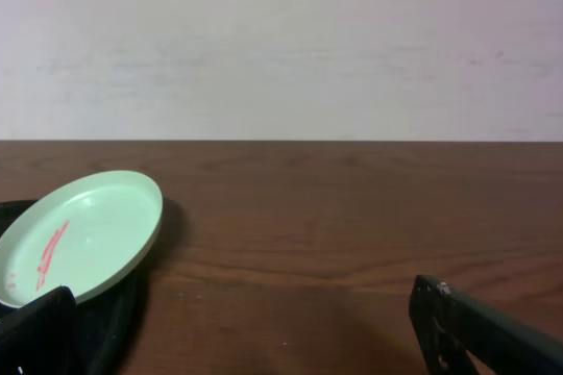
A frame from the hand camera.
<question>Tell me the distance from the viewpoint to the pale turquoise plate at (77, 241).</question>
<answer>0.362 m or so.</answer>
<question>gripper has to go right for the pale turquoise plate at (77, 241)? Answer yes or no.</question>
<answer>no</answer>
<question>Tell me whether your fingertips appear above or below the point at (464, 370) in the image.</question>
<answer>In the image, the fingertips are above the point at (464, 370).</answer>
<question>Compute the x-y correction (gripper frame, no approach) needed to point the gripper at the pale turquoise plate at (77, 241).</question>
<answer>Move 0.169 m to the left and 0.133 m down.</answer>
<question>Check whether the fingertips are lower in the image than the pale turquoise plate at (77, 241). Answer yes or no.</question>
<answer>Yes.</answer>
